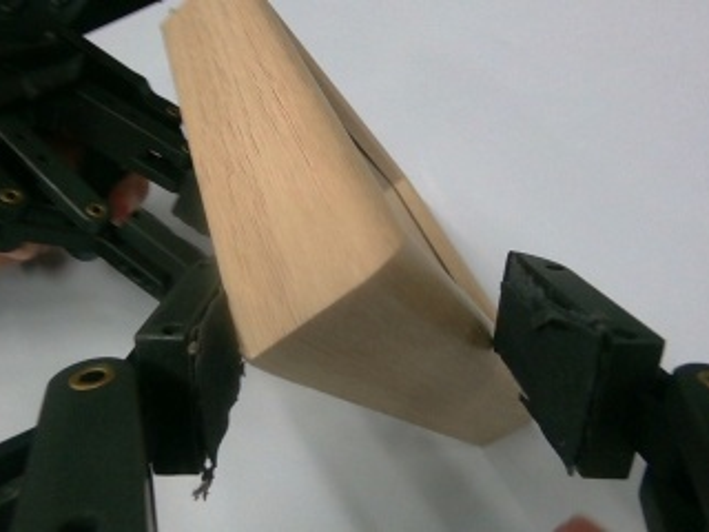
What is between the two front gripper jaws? A light wooden object is between them.
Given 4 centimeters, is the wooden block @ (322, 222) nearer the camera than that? Nope
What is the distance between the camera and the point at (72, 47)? Approx. 17.3 centimeters
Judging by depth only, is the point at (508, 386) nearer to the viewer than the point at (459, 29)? Yep
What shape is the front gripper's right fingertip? It is a blocky, roughly rectangular shape.
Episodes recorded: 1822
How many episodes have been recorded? 1822 episodes
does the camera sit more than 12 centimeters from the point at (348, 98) Yep
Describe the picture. Black gripper jaws are around a light wooden object with a slot along one side, over a plain pale surface, with another black mechanism and a bit of a hand at the left.
